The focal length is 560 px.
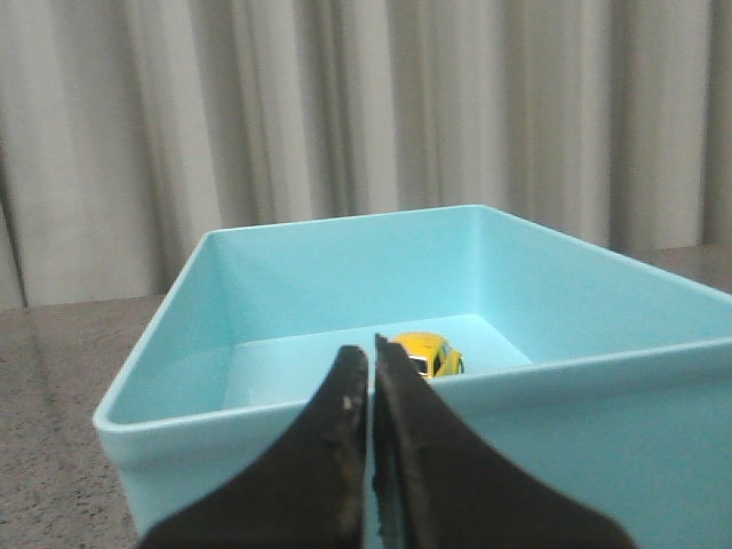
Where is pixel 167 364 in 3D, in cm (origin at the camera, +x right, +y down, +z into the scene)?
(-8.8, 5.0, 24.9)

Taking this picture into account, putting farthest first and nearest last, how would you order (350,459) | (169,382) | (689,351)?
(169,382)
(689,351)
(350,459)

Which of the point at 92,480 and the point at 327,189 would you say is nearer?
the point at 92,480

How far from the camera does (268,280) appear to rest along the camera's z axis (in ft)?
1.51

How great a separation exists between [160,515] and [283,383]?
0.745ft

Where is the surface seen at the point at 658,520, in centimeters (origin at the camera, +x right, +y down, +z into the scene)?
(10.6, 9.8, 20.7)

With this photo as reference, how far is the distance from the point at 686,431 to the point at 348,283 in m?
0.30

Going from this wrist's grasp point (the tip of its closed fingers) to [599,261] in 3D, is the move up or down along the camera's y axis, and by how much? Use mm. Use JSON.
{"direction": "up", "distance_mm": 28}

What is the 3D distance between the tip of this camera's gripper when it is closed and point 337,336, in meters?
0.36

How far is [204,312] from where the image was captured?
1.166ft

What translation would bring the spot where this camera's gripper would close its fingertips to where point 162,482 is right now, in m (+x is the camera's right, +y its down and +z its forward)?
(-0.060, 0.035, 0.051)

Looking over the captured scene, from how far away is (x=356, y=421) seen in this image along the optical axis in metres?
0.08

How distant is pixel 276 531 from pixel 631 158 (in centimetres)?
76.8

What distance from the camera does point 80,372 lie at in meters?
0.45

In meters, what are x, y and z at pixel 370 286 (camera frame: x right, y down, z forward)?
(0.003, 0.029, 0.475)

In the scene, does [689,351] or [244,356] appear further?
[244,356]

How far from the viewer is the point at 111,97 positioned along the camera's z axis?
1.982ft

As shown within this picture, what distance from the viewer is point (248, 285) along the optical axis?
459mm

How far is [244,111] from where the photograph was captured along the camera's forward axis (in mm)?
655

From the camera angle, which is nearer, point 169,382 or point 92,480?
point 169,382

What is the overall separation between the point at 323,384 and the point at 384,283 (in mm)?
384

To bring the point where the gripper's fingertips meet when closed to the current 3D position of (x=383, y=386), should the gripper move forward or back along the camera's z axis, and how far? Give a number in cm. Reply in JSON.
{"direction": "back", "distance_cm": 2.2}

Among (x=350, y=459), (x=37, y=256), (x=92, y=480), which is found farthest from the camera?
(x=37, y=256)

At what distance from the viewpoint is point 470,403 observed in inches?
7.02

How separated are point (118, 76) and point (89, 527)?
0.48 meters

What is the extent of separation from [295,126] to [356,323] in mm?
264

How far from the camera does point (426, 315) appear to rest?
488 mm
